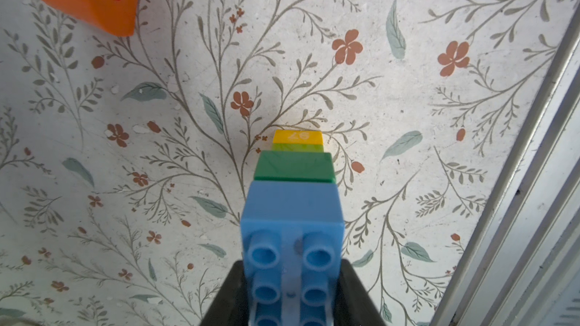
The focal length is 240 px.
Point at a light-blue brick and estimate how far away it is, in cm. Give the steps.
Location: (293, 214)
Edges: (244, 267), (339, 267)
Span in the image = 339 − 244 = 95 px
Actual span ≈ 3.0 cm
Depth = focal length × actual span ÷ span in the image = 240 × 3.0 ÷ 95 = 7.6 cm
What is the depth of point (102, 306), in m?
0.25
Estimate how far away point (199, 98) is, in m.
0.15
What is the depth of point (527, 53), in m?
0.14
